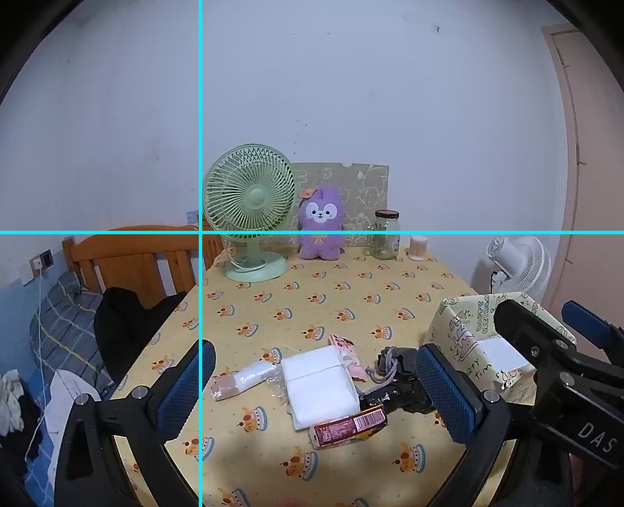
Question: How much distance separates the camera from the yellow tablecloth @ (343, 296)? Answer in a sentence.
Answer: The z-distance from the camera to the yellow tablecloth @ (343, 296) is 511 millimeters.

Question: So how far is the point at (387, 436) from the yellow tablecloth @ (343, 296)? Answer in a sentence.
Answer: The straight-line distance between the point at (387, 436) and the yellow tablecloth @ (343, 296) is 323 millimeters.

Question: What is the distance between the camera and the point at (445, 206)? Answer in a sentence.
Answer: The depth of the point at (445, 206) is 751 millimeters.

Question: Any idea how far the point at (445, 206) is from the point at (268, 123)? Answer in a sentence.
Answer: Taking depth into account, the point at (445, 206) and the point at (268, 123) are 665 millimeters apart.

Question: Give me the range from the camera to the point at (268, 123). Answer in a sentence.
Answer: The distance between the lens and the point at (268, 123) is 635 millimeters.

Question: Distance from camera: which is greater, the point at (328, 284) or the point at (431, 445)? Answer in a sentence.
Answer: In terms of distance to the camera, between the point at (328, 284) and the point at (431, 445) the larger belongs to the point at (328, 284).

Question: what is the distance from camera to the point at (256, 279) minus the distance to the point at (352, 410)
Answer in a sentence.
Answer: The point at (256, 279) is farther from the camera than the point at (352, 410) by 369 millimeters.

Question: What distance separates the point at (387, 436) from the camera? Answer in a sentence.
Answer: In this image, the depth of the point at (387, 436) is roughly 218 millimeters.

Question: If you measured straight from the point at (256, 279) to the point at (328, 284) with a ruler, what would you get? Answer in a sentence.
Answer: The point at (256, 279) and the point at (328, 284) are 176 millimeters apart.

